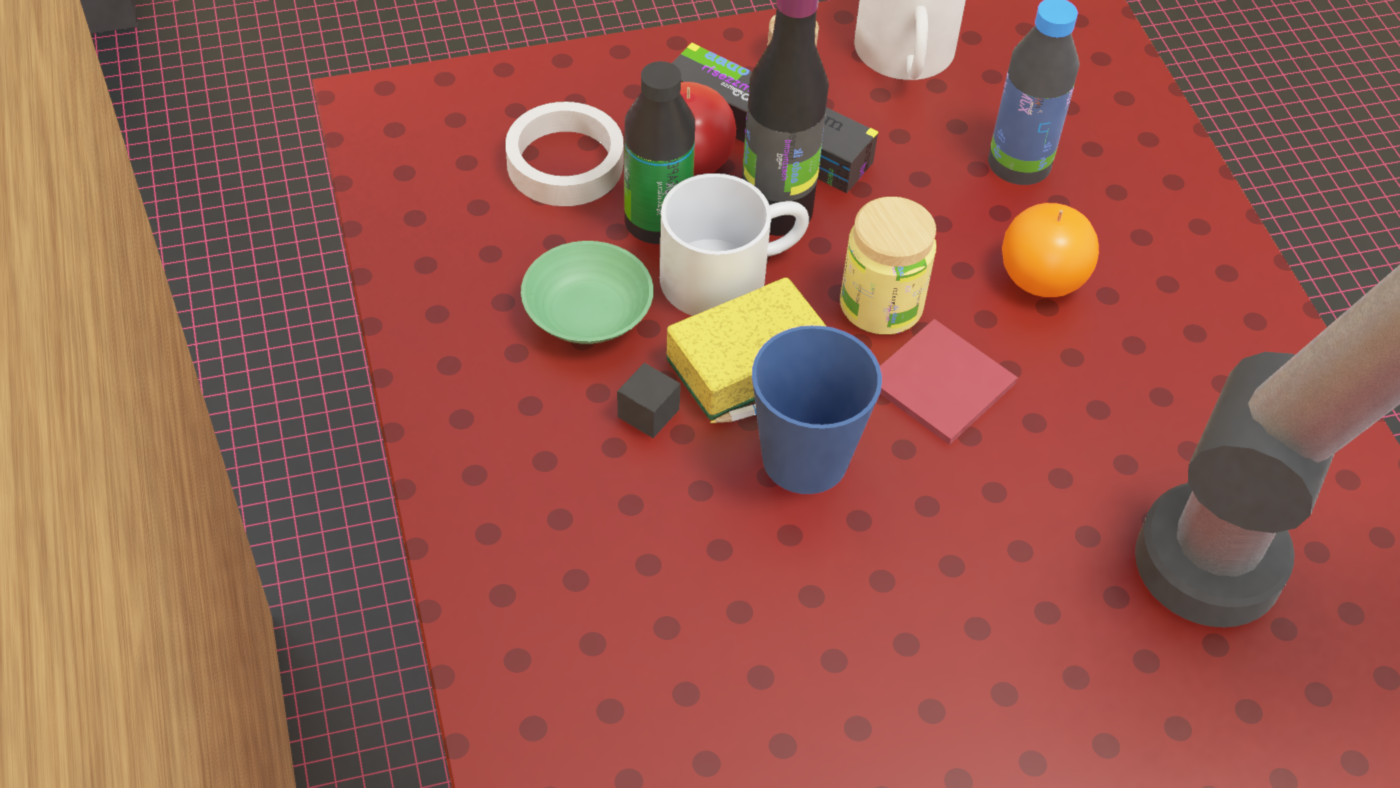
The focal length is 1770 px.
how wide is the tile seen at (x=943, y=381), more than 0.4 feet? True or false? false
check: width of the jar < 0.4 feet? True or false? true
